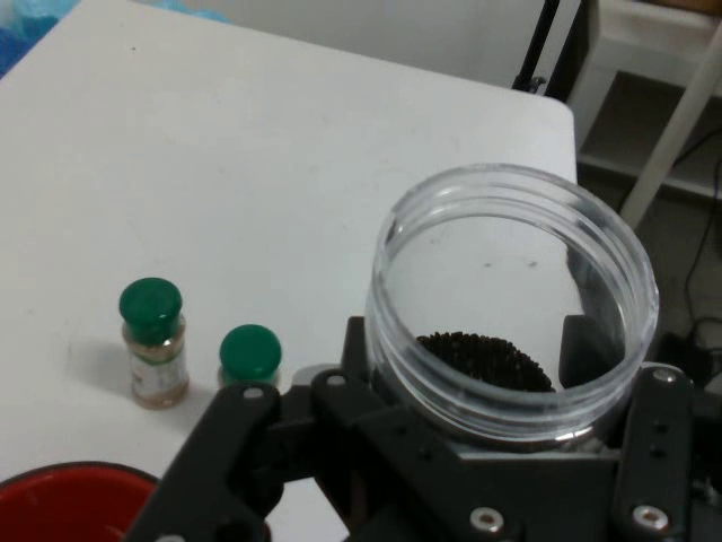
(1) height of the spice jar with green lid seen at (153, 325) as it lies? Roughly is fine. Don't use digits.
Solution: Ten centimetres.
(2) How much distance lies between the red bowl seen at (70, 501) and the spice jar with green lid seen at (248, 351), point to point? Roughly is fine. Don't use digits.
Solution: Thirteen centimetres.
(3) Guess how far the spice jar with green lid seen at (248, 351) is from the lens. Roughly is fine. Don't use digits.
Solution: Forty centimetres.
